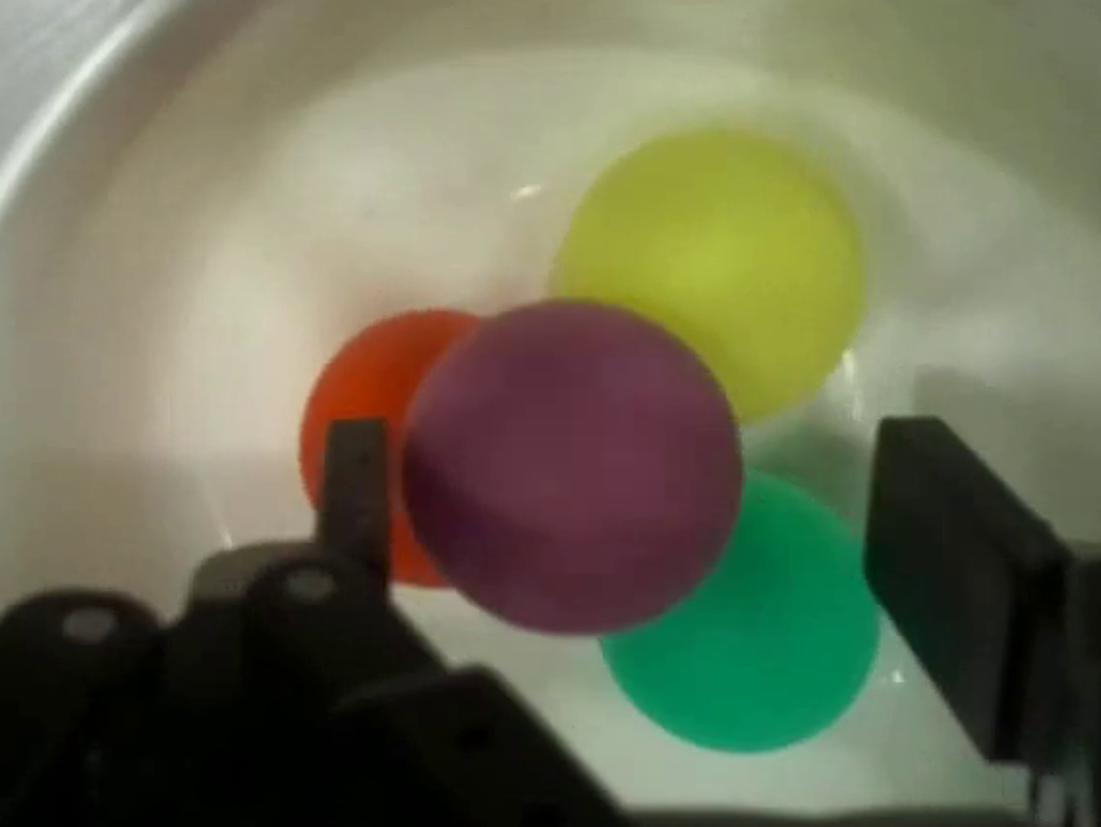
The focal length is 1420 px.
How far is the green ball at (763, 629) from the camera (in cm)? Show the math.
Physical span ≈ 3.7 cm
Opposite edges: (672, 734), (848, 534)
Span in the image = √((848 − 672)² + (734 − 534)²) = 266 px
Distance = focal length × physical span ÷ span in the image = 1420 × 3.7 ÷ 266 = 19.8 cm
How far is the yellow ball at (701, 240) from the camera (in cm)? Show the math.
Physical span ≈ 4.1 cm
Opposite edges: (601, 174), (851, 339)
Span in the image = √((851 − 601)² + (339 − 174)²) = 300 px
Distance = focal length × physical span ÷ span in the image = 1420 × 4.1 ÷ 300 = 19.4 cm
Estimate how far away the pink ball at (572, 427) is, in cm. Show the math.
Physical span ≈ 3.9 cm
Opposite edges: (572, 302), (572, 632)
Span in the image = 632 − 302 = 330 px
Distance = focal length × physical span ÷ span in the image = 1420 × 3.9 ÷ 330 = 16.8 cm
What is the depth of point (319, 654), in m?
0.113
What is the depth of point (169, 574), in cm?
21.9
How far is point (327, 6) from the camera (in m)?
0.164
